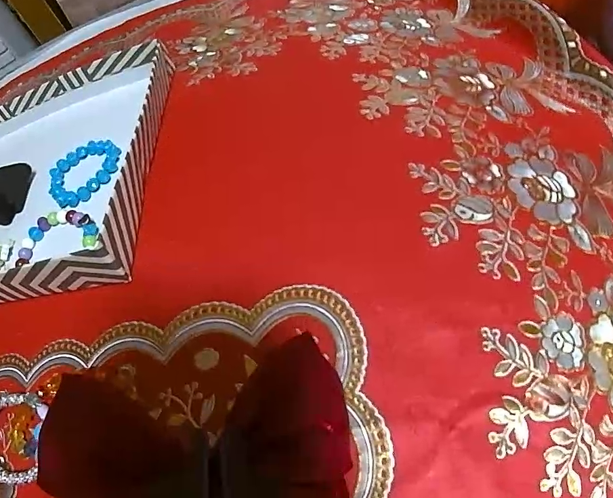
**Question:** What depth would a depth sensor at the camera report for the tray located at [89, 272]?
**Answer:** About 7.9 inches from the camera.

**Question:** What is the Euclidean distance between the dark red bow located at [105, 442] and the tray located at [89, 272]?
**Answer:** I'd say 4.7 inches.

**Question:** Between the dark red bow located at [105, 442] and the spot at [434, 287], which is further from where the shot was taken?
**Answer:** The spot at [434, 287], I'd say.

**Question:** Measure the straight-line distance from the spot at [231, 76] to the spot at [9, 439].
**Answer:** Roughly 12.2 inches.

**Question:** Roughly how much farther back than the spot at [539, 413] is the spot at [231, 76]?
**Answer:** 6.6 inches farther.

**Question:** Judging from the image, how far is the spot at [51, 358] from the spot at [434, 287]?
**Answer:** approx 8.2 inches

**Question:** How far does the camera sit from the spot at [51, 358]?
**Answer:** Roughly 7.7 inches.

**Question:** What's the as-the-crow-flies distance from the spot at [514, 381] to the spot at [47, 318]?
**Answer:** My estimate is 10.0 inches.

